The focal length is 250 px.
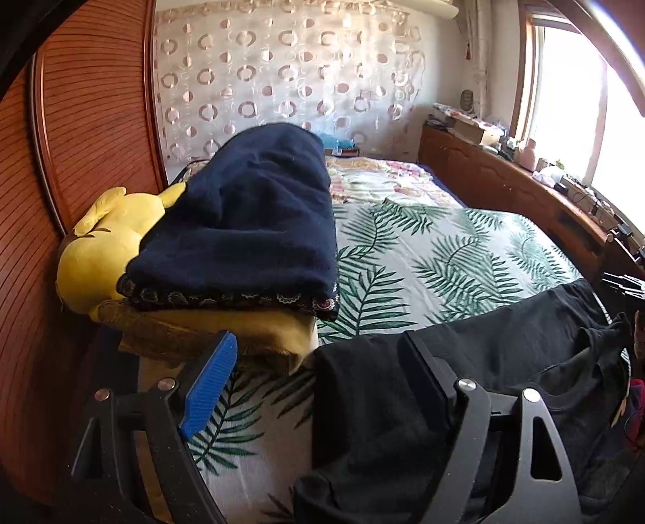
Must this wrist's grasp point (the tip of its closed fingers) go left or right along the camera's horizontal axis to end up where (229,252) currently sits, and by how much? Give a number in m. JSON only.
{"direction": "left", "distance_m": 0.053}

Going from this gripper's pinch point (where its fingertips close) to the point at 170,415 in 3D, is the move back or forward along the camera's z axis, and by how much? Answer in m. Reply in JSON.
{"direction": "back", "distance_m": 0.075}

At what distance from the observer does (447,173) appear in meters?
1.665

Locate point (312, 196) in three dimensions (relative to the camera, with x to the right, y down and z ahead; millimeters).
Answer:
(-3, -66, 210)

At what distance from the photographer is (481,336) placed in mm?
183

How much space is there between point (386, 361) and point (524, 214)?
4.985 feet

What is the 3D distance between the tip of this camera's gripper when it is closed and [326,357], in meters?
0.045

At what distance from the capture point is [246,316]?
0.468ft

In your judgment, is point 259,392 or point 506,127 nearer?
point 259,392

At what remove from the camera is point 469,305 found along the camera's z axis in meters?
0.225

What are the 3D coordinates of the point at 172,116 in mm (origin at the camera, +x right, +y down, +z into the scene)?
(-1099, -1194, 1403)

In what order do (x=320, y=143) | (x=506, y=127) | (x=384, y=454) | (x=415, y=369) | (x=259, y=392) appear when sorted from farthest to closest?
(x=506, y=127)
(x=320, y=143)
(x=259, y=392)
(x=384, y=454)
(x=415, y=369)

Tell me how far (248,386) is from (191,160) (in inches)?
80.71

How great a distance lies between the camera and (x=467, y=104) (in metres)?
1.535

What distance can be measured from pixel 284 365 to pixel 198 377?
84 mm

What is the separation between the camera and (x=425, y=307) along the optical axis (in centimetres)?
22.2

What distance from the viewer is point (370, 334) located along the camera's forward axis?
198 mm

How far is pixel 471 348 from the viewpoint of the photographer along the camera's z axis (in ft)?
0.571

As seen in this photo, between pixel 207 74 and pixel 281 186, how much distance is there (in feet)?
6.185

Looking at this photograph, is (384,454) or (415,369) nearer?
(415,369)

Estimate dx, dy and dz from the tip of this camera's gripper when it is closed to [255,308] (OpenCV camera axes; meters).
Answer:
(-0.036, -0.013, 0.017)

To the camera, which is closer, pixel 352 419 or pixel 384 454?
pixel 384 454

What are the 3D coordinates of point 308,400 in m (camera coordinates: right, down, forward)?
(-0.005, 0.090, 0.158)

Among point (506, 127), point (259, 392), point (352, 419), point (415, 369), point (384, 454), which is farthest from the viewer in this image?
point (506, 127)

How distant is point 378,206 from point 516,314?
9.71 inches

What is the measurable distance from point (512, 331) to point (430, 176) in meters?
1.366

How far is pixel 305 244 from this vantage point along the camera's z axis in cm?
15.4
